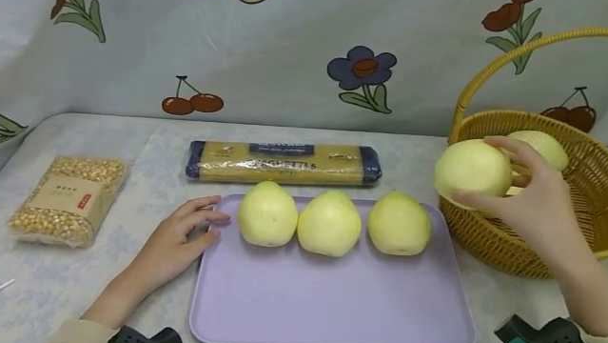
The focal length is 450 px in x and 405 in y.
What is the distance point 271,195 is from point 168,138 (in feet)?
0.844

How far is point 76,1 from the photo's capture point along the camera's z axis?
590 millimetres

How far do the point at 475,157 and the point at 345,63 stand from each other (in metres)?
0.273

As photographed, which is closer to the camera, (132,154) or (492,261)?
(492,261)

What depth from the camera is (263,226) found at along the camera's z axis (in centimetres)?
51.3

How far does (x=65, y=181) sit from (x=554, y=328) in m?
0.552

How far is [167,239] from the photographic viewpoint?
50.7 centimetres

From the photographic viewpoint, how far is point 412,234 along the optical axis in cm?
52.1

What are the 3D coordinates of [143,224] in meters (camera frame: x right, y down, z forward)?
(-0.207, 0.076, 0.576)

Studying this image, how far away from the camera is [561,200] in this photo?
0.386 metres

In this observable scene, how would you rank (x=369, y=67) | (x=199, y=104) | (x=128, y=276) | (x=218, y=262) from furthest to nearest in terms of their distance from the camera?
(x=199, y=104)
(x=369, y=67)
(x=218, y=262)
(x=128, y=276)

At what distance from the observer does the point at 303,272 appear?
1.758 feet

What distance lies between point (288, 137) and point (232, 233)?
21.0cm

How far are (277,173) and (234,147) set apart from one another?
81 millimetres

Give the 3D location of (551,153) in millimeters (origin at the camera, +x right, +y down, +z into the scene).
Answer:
(329, -27, 603)

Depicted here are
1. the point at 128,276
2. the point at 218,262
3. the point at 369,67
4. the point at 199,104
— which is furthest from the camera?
the point at 199,104

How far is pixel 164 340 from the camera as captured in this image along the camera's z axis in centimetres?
43.9

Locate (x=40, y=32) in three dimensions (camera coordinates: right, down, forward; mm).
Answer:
(-338, -197, 555)

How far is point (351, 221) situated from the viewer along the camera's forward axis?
0.526 metres

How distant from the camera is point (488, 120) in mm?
650

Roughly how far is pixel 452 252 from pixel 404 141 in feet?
0.747

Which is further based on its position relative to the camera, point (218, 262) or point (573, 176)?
point (573, 176)

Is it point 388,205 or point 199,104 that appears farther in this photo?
point 199,104
